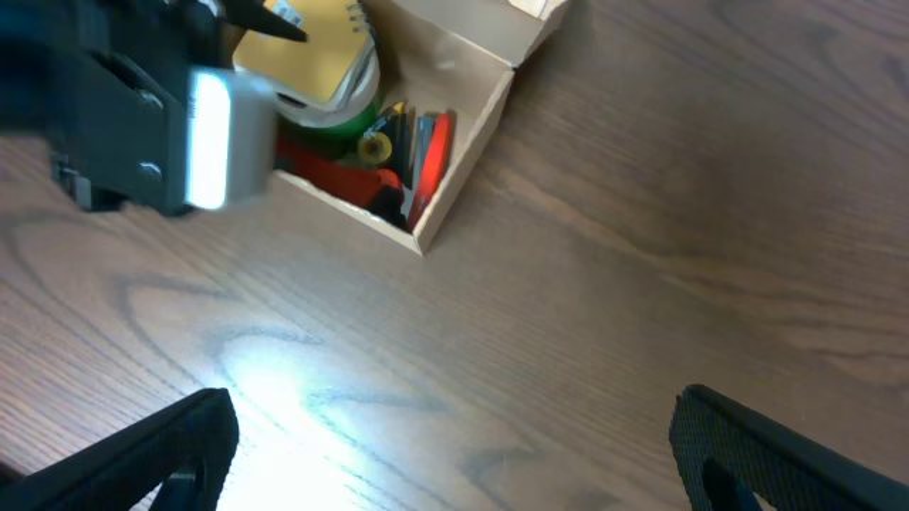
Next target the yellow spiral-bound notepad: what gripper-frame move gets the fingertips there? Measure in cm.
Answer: left: 9.6, up: 5.8, forward: 26.0
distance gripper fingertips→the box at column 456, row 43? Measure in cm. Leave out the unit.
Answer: 28.8
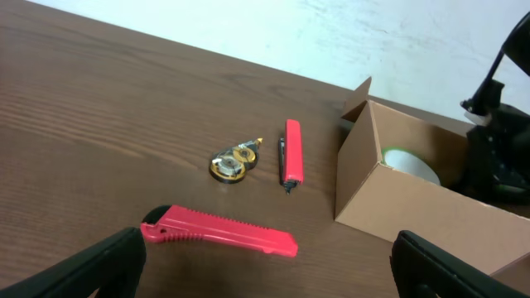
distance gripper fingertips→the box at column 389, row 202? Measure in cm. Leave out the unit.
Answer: 22.0
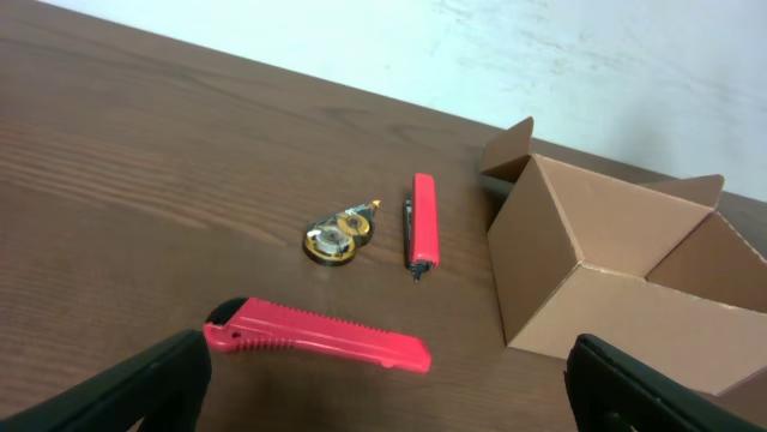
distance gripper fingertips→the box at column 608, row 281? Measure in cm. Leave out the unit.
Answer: 21.0
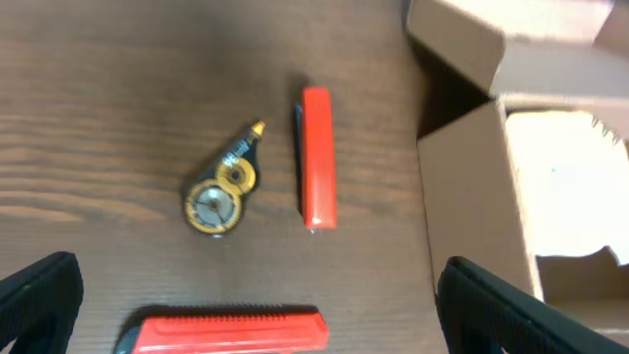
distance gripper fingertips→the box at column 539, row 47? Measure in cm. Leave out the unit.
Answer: 37.2
